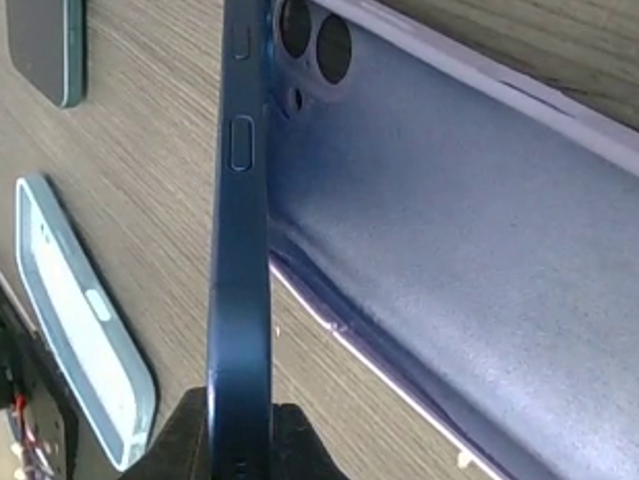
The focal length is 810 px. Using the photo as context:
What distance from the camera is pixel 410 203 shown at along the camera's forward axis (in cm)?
19.3

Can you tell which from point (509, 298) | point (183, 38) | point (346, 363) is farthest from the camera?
point (183, 38)

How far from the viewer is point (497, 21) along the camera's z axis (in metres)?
0.164

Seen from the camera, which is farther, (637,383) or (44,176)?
(44,176)

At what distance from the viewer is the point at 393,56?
0.188 metres

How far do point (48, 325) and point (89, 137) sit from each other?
0.428 ft

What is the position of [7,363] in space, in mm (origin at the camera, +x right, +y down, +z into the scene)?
(-202, 79, 506)

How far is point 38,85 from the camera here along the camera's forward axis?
0.358m

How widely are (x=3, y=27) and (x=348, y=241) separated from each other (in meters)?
0.288

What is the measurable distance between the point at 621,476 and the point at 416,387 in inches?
2.05

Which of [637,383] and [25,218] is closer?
[637,383]

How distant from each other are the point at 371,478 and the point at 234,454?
13.7 centimetres

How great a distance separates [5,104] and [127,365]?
0.186 metres

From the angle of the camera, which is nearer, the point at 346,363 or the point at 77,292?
the point at 346,363

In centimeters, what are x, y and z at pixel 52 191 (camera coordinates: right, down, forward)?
(-13.7, -2.5, 40.9)

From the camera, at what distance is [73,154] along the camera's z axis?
1.222 feet

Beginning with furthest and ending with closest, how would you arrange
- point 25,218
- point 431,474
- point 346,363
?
1. point 25,218
2. point 346,363
3. point 431,474

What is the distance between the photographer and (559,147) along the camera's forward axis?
157 millimetres

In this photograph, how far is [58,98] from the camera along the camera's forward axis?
34.1 cm

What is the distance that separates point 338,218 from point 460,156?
4.8 centimetres

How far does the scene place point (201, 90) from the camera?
26.4cm

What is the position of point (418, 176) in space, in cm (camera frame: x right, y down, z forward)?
(2.2, -1.4, 19.0)

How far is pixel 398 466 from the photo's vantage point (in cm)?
21.7
